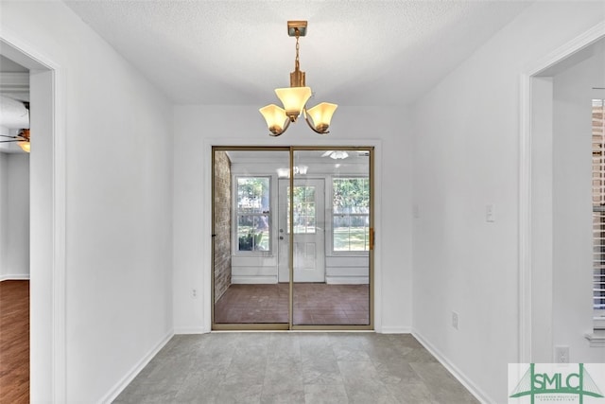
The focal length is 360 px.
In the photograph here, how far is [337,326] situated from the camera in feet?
14.0

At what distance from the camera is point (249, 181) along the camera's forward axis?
4.37 metres

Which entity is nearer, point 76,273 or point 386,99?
point 76,273

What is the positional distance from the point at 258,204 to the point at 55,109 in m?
2.55

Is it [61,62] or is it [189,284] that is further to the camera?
[189,284]

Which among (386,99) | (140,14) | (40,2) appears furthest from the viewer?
(386,99)

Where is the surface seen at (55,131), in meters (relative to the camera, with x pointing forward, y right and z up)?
(2.05, -1.42, 0.41)

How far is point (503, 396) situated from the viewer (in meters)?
2.42

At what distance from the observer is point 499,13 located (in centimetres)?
225

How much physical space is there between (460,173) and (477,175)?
0.28 metres

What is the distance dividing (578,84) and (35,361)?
394 cm

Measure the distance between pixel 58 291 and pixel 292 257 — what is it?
2620mm

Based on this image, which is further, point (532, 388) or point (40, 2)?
point (532, 388)

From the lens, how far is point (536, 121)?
2176mm

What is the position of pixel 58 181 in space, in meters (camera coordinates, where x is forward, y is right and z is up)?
(2.06, -1.41, 0.12)

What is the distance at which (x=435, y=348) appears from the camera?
3.51 m

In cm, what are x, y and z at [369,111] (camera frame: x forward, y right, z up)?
(427, 80, 108)

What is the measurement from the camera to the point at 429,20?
7.60 ft

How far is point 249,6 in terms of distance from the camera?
2156 mm

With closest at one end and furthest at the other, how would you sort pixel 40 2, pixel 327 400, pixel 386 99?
pixel 40 2 < pixel 327 400 < pixel 386 99

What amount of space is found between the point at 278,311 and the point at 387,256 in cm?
147

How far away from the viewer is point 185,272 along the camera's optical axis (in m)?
4.17

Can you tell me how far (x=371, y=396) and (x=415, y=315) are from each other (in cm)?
160
